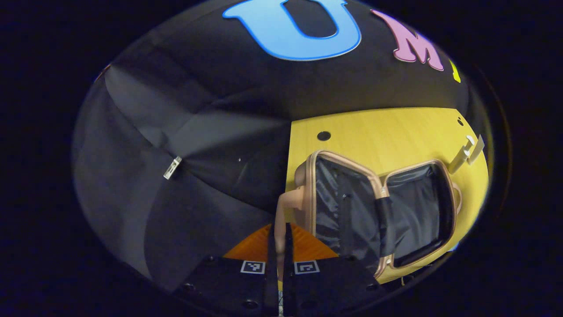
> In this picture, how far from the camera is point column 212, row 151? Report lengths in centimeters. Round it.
55
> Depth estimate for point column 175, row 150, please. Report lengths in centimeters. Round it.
45
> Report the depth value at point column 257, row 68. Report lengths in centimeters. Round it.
34
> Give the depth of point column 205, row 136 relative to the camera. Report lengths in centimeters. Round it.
51
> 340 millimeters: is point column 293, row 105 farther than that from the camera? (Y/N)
Y
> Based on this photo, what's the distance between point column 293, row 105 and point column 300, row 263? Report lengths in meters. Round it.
0.53
